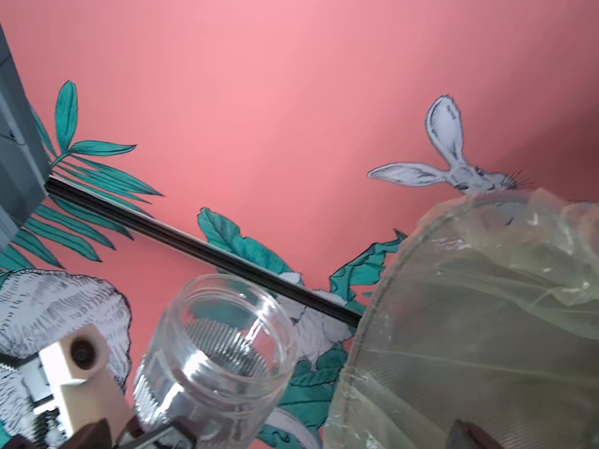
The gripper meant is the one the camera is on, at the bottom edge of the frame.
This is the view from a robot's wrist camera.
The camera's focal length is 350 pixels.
The side-to-side move that centers the gripper on the green-tinted bag at (x=508, y=350) is twenty-three centimetres right.
Along the gripper's pointing direction, the green-tinted bag at (x=508, y=350) lies ahead of the fingertips by twenty-one centimetres.
